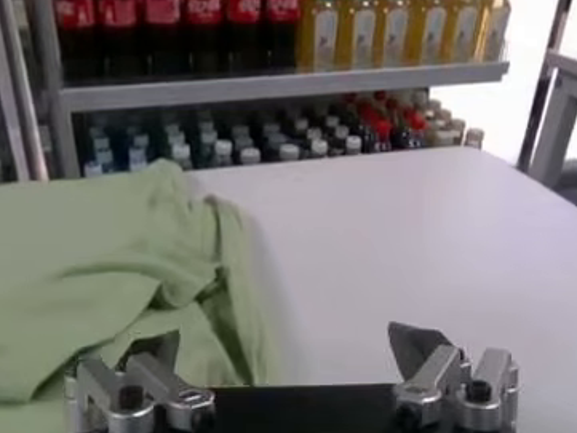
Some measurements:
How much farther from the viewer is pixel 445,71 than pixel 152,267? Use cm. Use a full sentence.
The additional distance from the camera to pixel 445,71, beyond pixel 152,267, is 74.4 centimetres.

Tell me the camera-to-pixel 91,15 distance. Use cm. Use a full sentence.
Pixel 91,15 has a depth from the camera of 86.5 centimetres.

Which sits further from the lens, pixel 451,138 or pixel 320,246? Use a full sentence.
Of pixel 320,246 and pixel 451,138, the one farther from the camera is pixel 451,138.

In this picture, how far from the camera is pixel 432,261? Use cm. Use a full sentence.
Pixel 432,261 lies at roughly 35.7 centimetres from the camera.

